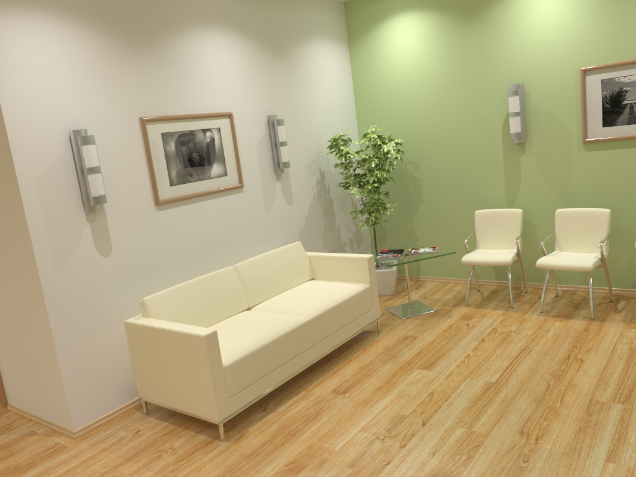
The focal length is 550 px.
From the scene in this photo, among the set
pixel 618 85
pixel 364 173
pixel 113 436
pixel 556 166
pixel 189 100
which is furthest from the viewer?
pixel 364 173

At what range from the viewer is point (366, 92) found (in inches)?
258

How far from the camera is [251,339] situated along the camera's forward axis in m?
3.93

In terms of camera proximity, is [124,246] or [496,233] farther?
[496,233]

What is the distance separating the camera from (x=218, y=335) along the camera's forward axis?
406cm

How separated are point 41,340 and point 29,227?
83cm

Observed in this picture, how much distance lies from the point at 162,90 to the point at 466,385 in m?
3.26

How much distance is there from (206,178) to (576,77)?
11.7ft

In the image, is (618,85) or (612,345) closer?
(612,345)

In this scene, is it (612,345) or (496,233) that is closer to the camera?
(612,345)

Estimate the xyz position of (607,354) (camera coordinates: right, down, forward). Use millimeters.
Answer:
(2176, 870, 4136)

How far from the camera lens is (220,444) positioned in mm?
3570

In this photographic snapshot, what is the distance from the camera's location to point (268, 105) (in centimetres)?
544

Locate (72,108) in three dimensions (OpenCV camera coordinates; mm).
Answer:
(-1714, -908, 3843)

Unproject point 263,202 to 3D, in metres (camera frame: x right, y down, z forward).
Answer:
(-0.53, -0.35, 5.41)

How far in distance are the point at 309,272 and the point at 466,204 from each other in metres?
2.02

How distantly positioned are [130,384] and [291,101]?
10.4 ft

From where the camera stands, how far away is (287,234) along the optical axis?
224 inches

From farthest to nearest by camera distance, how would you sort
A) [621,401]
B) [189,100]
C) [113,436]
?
[189,100]
[113,436]
[621,401]

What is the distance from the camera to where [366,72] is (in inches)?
255

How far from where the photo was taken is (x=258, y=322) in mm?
4246

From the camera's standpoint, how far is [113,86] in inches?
161

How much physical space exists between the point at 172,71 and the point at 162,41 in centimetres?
24
